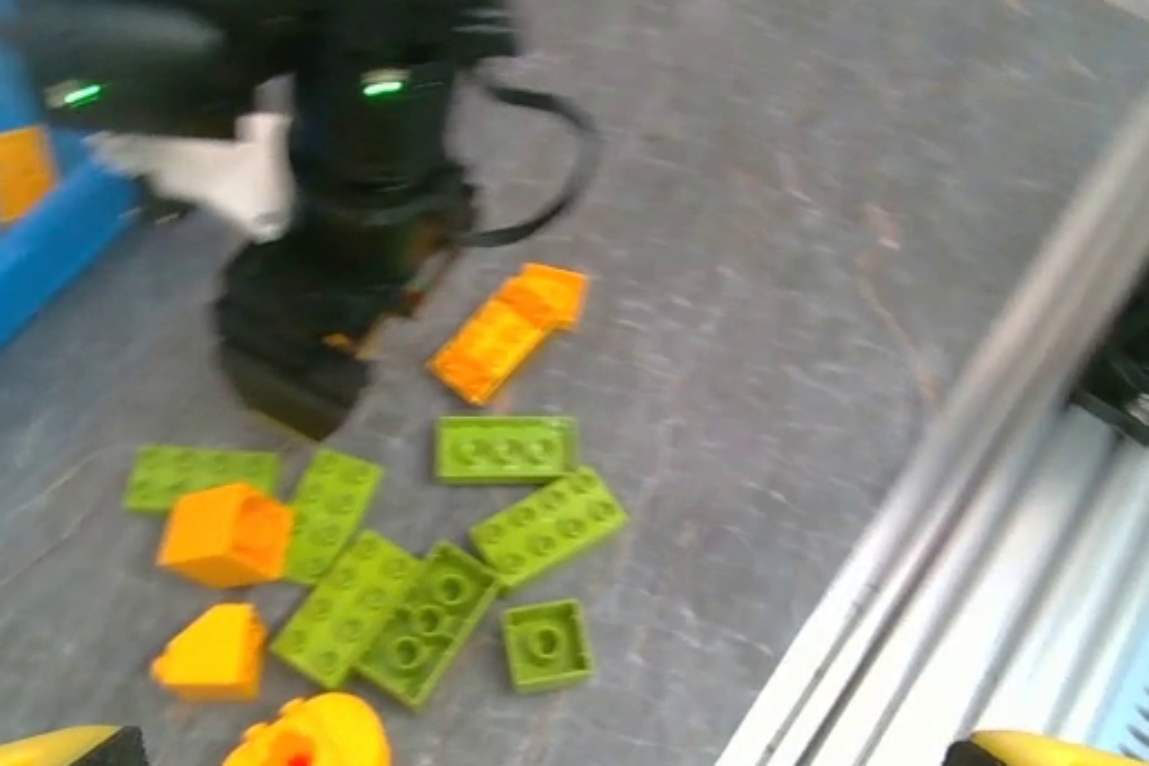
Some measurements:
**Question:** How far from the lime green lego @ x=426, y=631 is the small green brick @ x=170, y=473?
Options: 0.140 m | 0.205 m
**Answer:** 0.140 m

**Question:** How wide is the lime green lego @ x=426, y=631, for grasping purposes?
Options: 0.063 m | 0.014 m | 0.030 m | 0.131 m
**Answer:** 0.030 m

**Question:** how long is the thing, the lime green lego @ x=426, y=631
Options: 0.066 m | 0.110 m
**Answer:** 0.066 m

